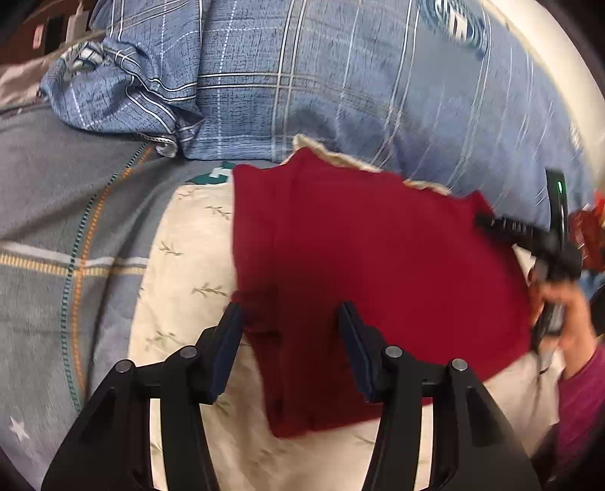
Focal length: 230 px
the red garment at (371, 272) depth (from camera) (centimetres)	15.4
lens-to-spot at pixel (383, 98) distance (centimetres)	24.2
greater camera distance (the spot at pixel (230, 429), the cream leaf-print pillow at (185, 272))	cream leaf-print pillow at (185, 272)
